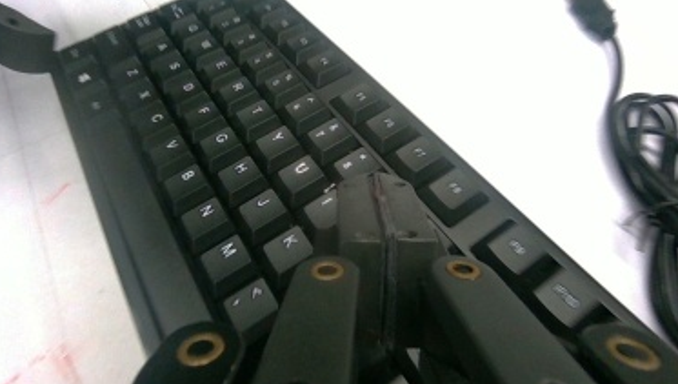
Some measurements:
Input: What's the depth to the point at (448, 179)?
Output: Approx. 14.2 cm
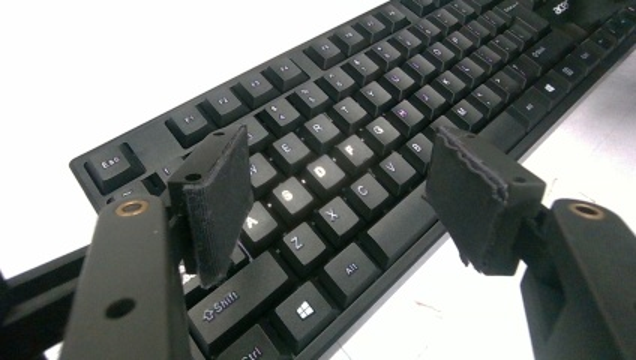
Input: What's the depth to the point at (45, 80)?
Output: Approx. 17.9 cm
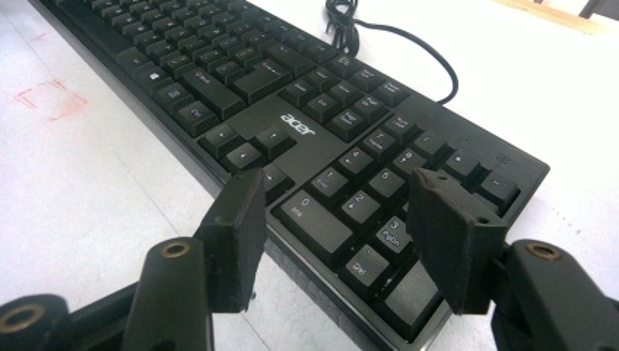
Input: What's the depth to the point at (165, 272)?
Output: Approx. 6.1 cm
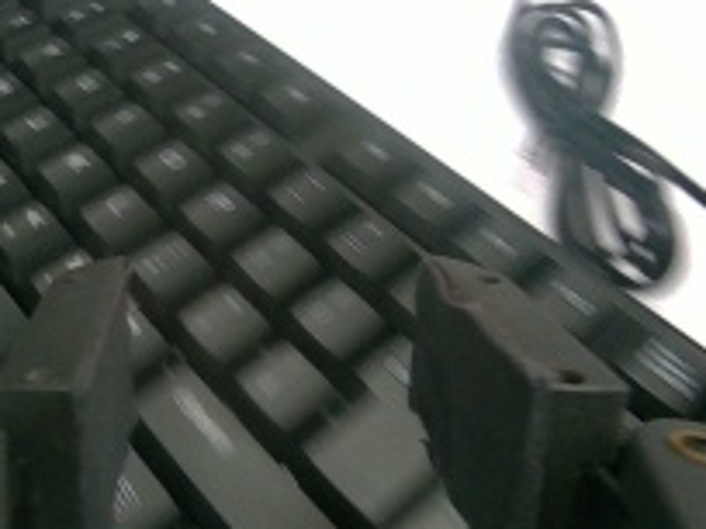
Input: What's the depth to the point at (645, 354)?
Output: Approx. 16.3 cm
